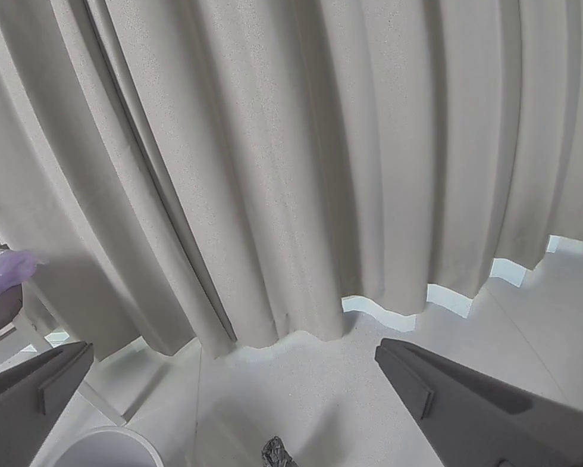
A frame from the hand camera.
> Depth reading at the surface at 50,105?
381 mm
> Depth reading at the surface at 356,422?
600 mm
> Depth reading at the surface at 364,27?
414 mm
